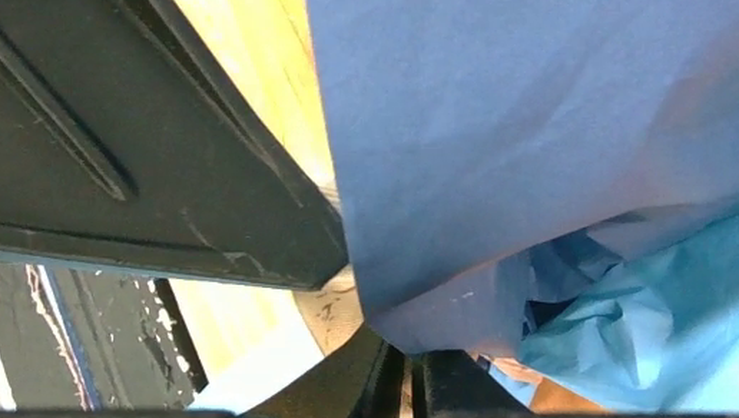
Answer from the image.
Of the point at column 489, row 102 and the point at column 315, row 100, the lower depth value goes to the point at column 489, row 102.
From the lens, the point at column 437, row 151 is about 3 inches away.
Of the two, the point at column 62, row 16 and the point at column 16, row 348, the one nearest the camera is the point at column 62, row 16.
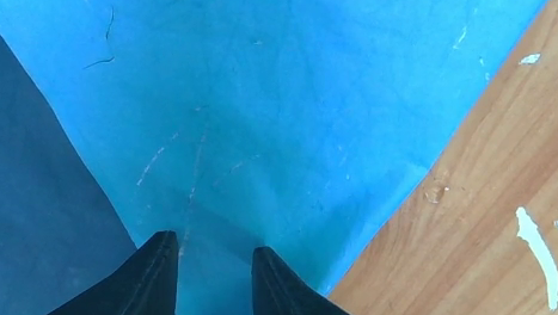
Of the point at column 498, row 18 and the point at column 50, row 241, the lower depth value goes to the point at column 498, row 18.
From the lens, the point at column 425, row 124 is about 5 inches away.
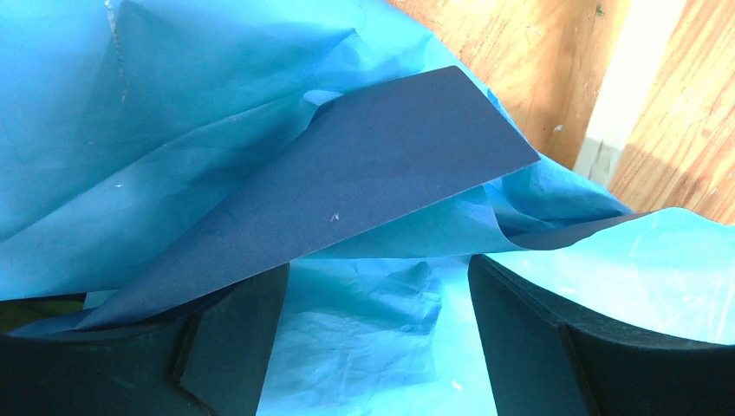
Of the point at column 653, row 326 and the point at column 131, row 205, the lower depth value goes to the point at column 131, row 205.
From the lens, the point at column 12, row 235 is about 5 inches away.
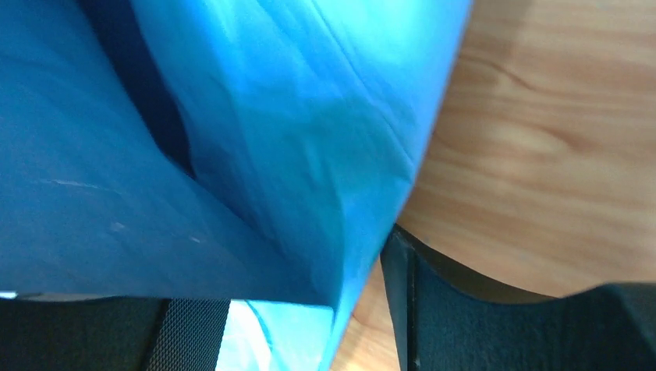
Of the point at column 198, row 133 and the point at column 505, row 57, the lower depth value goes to the point at column 505, row 57.
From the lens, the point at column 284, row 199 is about 6 inches away.
